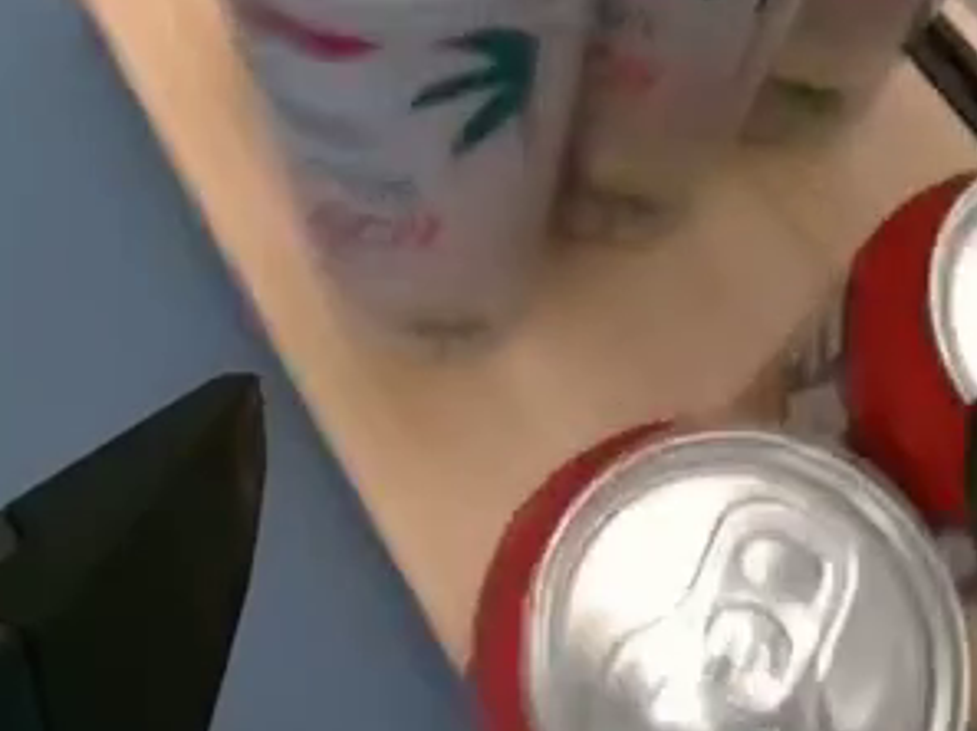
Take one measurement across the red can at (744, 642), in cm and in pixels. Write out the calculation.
Physical span ≈ 5.6 cm
Opposite edges: (518, 642), (965, 642)
Span in pixels = 965 − 518 = 447 px
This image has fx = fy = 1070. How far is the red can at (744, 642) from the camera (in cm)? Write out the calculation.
Distance from the camera = focal length × physical span / span in pixels = 1070 × 5.6 / 447 = 13.4 cm
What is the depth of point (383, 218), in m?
0.19
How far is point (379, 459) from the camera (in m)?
0.25
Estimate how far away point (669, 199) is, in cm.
25.5
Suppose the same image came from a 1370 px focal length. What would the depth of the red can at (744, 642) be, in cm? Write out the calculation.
Distance from the camera = focal length × physical span / span in pixels = 1370 × 5.6 / 447 = 17.2 cm
